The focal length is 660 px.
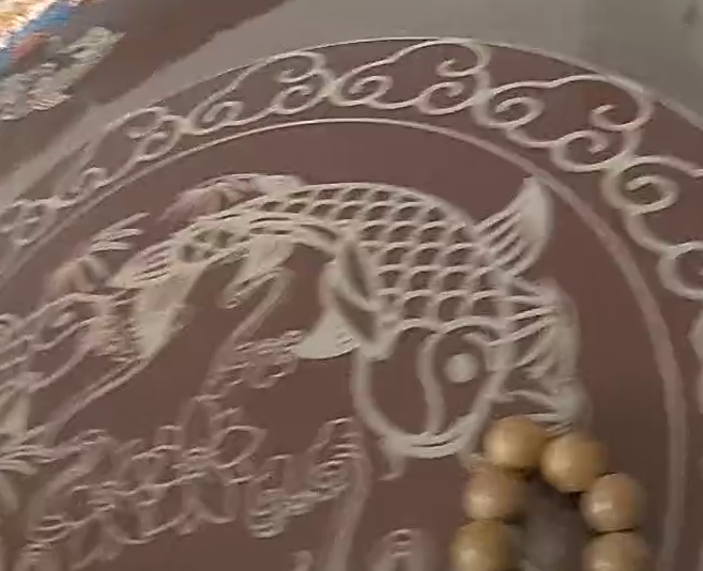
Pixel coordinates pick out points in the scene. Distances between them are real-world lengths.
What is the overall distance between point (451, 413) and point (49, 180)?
20.8 cm

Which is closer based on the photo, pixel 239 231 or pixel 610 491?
pixel 610 491

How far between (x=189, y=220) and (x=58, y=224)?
0.067m

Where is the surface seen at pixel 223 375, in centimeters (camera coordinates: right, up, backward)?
(-3.3, -2.2, -16.8)

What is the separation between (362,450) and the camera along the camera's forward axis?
0.472ft

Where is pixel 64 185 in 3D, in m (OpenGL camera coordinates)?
(-0.119, 0.048, -0.254)

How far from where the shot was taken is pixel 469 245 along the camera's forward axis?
0.173m

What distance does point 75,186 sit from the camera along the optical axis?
25.0 cm

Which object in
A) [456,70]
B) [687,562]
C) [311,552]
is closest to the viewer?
[687,562]

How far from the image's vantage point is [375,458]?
142mm

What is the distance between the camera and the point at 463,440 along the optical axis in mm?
139

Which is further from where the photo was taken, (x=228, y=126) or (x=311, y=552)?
(x=228, y=126)

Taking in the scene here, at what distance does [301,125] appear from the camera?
227 millimetres

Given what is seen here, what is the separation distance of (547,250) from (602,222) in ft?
0.059

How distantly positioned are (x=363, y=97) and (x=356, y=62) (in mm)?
26

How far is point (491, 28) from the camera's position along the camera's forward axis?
0.793ft

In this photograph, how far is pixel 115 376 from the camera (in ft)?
0.592
